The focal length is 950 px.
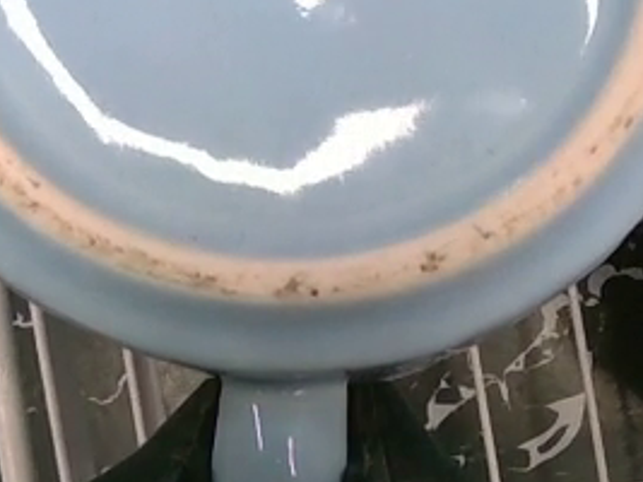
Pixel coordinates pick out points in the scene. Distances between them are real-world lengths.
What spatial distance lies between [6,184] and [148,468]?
34 millimetres

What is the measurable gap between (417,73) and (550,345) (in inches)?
7.25

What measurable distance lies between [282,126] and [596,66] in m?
0.03

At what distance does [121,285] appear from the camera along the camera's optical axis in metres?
0.10

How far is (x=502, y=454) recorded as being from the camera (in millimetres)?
272

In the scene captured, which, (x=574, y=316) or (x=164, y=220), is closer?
(x=164, y=220)

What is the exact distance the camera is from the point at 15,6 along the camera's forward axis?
0.343ft

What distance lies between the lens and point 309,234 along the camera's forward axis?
9.8 cm

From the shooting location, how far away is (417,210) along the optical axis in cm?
9.9

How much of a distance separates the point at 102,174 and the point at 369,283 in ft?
0.10

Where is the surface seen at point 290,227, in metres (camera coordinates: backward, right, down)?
(-0.098, -0.003, -0.001)

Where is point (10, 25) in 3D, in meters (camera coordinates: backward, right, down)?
(-0.104, -0.033, -0.023)

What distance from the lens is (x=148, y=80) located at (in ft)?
0.34

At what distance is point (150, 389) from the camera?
0.28 metres

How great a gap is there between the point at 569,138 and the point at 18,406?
0.296 ft

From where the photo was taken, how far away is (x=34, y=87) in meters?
0.10

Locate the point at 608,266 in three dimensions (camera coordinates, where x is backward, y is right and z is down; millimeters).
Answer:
(-271, 83, 7)

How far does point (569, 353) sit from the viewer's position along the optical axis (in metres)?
0.27

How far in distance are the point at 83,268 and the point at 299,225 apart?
2.3cm
